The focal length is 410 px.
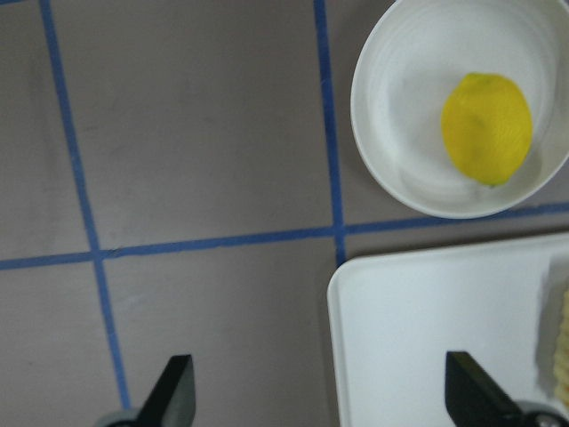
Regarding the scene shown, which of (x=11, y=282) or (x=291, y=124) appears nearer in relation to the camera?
(x=291, y=124)

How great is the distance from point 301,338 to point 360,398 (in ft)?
0.298

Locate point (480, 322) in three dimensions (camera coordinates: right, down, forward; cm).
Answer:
(19.2, 10.8, 40.8)

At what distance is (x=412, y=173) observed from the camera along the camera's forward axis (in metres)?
0.375

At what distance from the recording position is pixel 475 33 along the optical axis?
13.83 inches

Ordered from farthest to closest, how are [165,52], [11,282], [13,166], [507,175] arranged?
1. [11,282]
2. [13,166]
3. [165,52]
4. [507,175]

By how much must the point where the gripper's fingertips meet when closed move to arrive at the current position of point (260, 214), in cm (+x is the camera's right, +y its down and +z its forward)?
(-3.6, -5.6, 23.3)

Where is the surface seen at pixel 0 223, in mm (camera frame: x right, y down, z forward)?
(-279, 10, 402)

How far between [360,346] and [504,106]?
25.6 centimetres

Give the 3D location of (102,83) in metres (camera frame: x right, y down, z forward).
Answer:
(-0.165, -0.117, 0.371)

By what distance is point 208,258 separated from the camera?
1.324ft

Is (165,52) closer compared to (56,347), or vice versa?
(165,52)

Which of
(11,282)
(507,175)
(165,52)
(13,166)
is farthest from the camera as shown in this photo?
(11,282)

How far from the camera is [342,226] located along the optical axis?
1.290 ft

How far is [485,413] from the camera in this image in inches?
4.52

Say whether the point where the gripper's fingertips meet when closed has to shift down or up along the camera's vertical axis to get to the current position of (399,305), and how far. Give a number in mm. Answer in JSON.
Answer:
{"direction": "down", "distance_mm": 33}

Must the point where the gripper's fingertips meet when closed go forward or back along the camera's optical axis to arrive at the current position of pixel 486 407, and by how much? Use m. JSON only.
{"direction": "back", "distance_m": 0.046}

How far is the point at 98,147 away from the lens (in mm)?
383

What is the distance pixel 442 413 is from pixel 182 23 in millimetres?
456

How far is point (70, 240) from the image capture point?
40.3 centimetres

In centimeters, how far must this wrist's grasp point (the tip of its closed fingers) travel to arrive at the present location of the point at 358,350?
27.7

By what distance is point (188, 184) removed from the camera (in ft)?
1.274

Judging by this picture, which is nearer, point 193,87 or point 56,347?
point 193,87

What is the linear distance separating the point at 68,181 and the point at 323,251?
250mm

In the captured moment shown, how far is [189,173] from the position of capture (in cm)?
38.6

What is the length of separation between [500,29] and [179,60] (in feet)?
0.910

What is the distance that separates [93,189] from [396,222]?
28.8 cm
